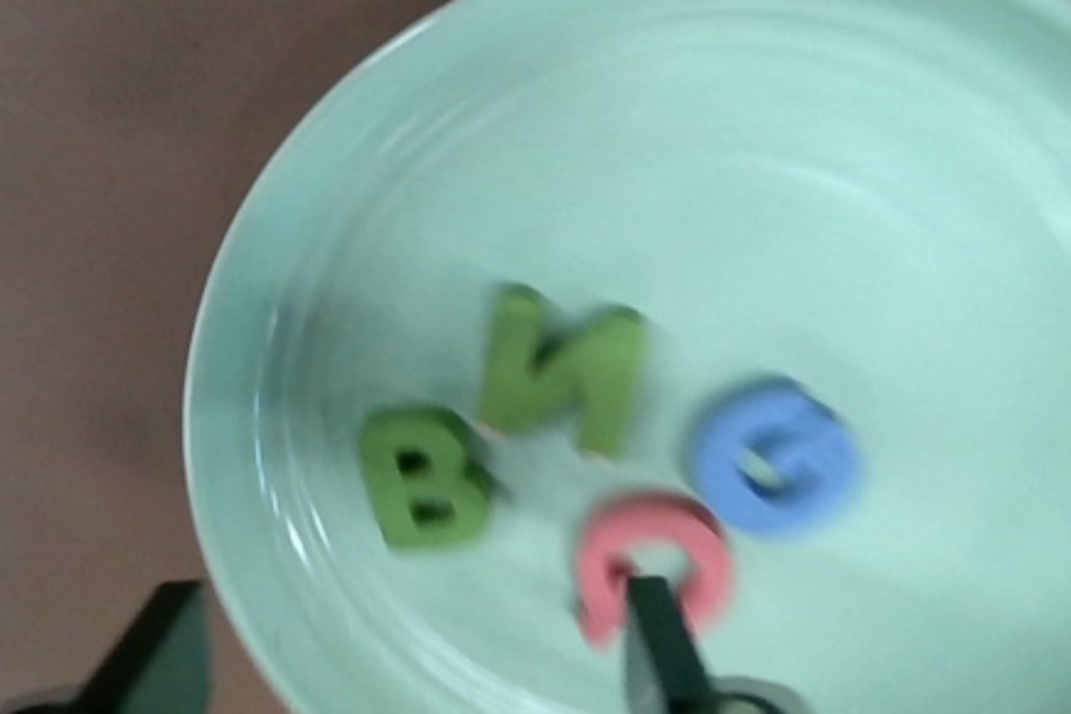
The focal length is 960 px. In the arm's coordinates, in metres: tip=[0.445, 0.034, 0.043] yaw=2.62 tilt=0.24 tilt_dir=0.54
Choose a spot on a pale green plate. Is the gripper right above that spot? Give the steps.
Pale green plate: at (872, 166)
Where the gripper would land: (438, 515)
Error right in the picture ≈ 0.079 m
Error up in the picture ≈ 0.072 m
Picture right, in the arm's axes = (cos(yaw), sin(yaw)) = (cos(2.62), sin(2.62)) = (-0.867, 0.498)
Picture up, in the arm's axes = (-sin(yaw), cos(yaw)) = (-0.498, -0.867)
Move = error right × picture right + error up × picture up = 0.079 × (-0.867, 0.498) + 0.072 × (-0.498, -0.867) = (-0.104, -0.023) m
New position = tip + move = (0.445, 0.034) + (-0.104, -0.023) = (0.341, 0.011) m
Distance to move = √((-0.104)² + (-0.023)²) = 0.107 m
Lined up (within 0.02 m)? 0.107 ≥ 0.02, so no
